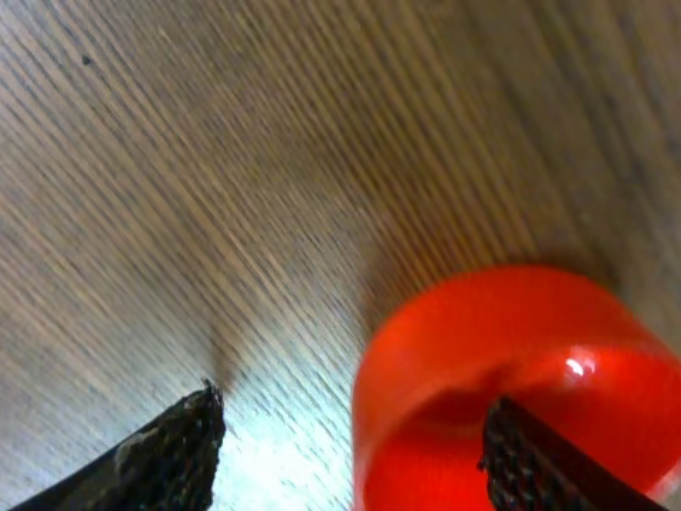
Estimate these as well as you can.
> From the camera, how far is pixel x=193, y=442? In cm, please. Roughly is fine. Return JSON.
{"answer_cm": 8}
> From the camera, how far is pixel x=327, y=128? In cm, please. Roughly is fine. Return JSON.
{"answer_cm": 8}
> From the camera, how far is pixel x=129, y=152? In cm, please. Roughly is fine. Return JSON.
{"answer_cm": 8}
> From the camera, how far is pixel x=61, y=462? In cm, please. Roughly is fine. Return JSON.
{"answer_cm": 11}
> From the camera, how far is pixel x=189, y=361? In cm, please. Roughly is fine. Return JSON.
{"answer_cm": 10}
